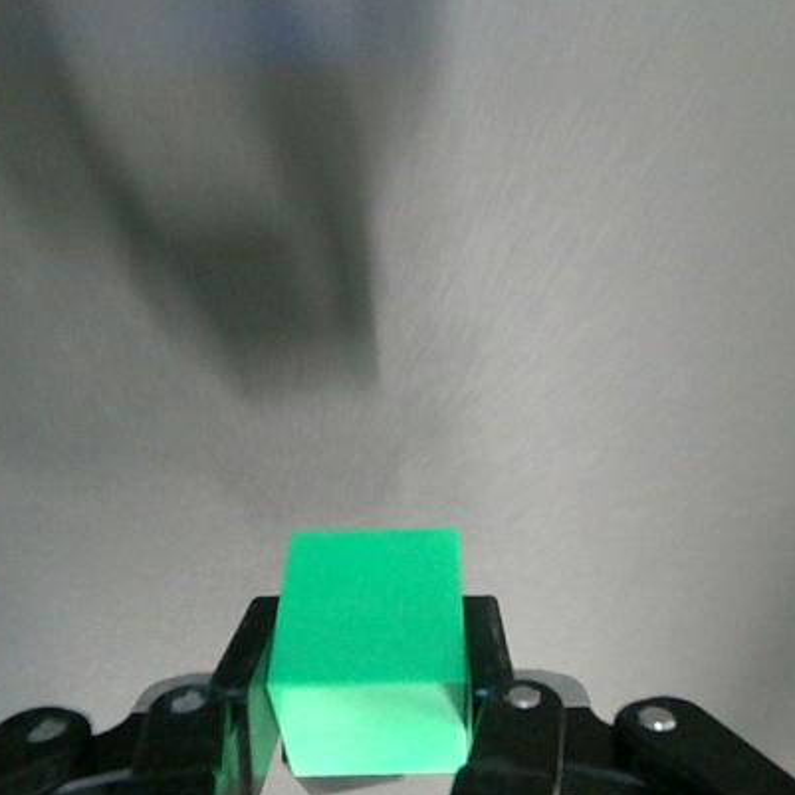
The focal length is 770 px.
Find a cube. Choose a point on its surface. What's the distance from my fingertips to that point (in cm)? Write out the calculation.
Where the fingertips would meet: at (376, 673), depth ~ 16.4 cm
Cube: at (367, 671), depth ~ 13.6 cm
Forward = object depth - fingertip depth = 13.6 - 16.4 = -2.8 cm
Right of the fingertips ~ 0.0 cm
Down from the fingertips ~ -1.1 cm
Total distance = sqrt(forward**2 + right**2 + down**2) = sqrt((-2.8)**2 + 0.0**2 + (-1.1)**2) = 3.0 cm
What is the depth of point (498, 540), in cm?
25.5
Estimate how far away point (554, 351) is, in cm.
20.5
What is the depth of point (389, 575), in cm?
15.3
